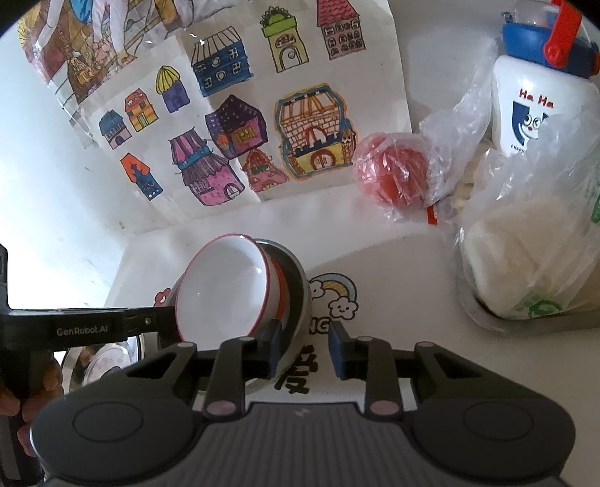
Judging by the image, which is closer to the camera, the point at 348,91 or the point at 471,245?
the point at 471,245

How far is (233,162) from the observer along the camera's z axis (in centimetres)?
29.4

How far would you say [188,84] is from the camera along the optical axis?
221mm

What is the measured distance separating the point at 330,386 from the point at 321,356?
2.4 cm

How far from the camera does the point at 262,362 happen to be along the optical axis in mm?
91

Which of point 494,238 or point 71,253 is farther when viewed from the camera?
point 71,253

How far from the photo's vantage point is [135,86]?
21.8 cm

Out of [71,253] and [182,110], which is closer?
[182,110]

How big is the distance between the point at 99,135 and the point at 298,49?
10.73 inches

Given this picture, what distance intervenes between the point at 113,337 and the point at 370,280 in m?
0.19

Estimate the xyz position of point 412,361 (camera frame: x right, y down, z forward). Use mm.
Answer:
(37, 35, 86)

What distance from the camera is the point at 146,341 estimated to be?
0.24 meters

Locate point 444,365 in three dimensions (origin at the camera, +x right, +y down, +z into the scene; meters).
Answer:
(0.045, 0.034, 0.076)

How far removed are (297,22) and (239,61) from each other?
0.218ft

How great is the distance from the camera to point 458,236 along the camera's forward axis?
0.19m

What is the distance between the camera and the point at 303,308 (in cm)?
15.8

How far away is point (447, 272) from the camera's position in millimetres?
197

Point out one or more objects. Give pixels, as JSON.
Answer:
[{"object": "white bottle", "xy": [536, 112]}]
